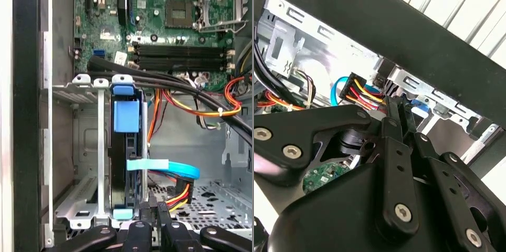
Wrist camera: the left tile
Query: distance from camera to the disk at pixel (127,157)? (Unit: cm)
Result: 18.2
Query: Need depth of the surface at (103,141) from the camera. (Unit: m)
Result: 0.180
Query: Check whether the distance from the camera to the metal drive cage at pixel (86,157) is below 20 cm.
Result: No.
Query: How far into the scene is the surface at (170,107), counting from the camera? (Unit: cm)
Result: 33.5
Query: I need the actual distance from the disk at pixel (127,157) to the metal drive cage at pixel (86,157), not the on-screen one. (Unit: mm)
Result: 164
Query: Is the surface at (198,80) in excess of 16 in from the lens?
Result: No.
